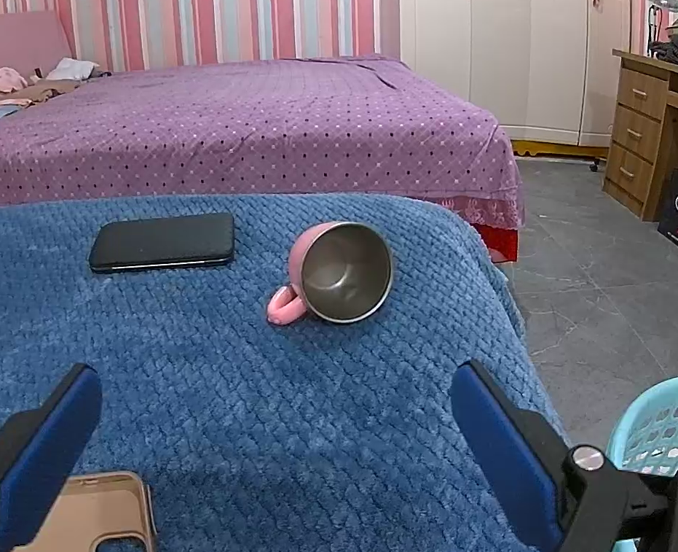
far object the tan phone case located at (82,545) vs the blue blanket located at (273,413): The blue blanket.
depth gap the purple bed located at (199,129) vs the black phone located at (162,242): 586 mm.
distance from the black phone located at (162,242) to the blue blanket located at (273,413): 240 mm.
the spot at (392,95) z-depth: 1233 mm.
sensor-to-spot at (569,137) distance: 2418 mm.
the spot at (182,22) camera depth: 2467 mm.
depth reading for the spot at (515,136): 2411 mm.
